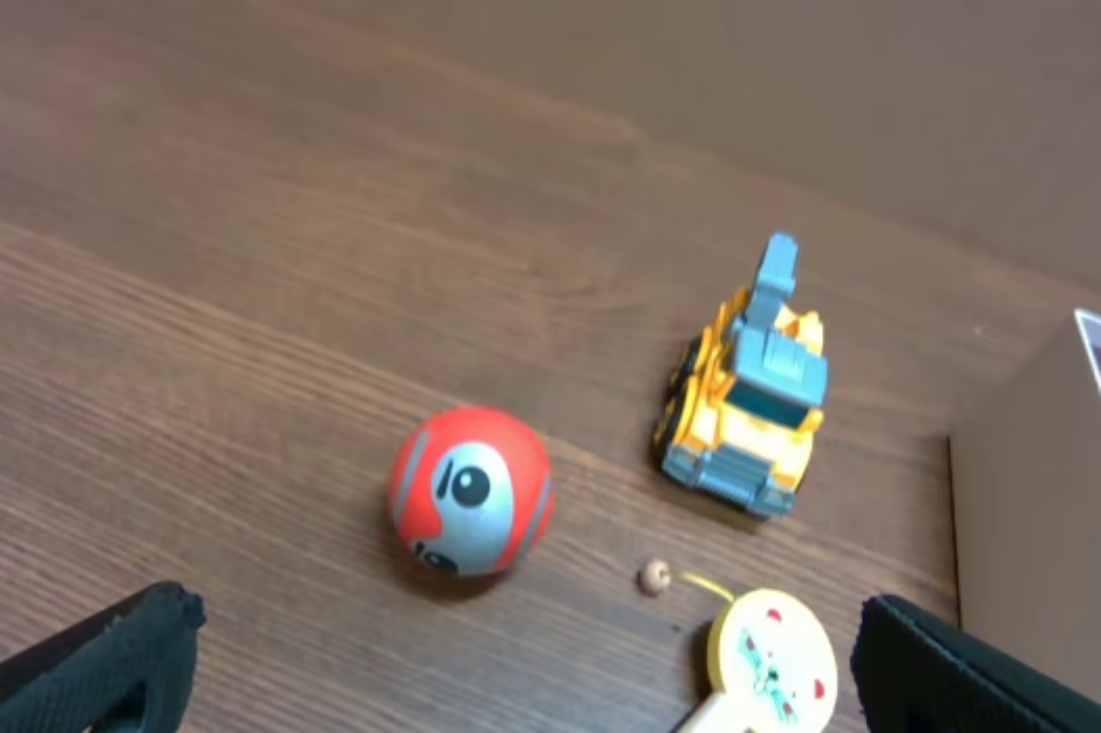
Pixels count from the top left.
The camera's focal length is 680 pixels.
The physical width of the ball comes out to 2.2 inches.
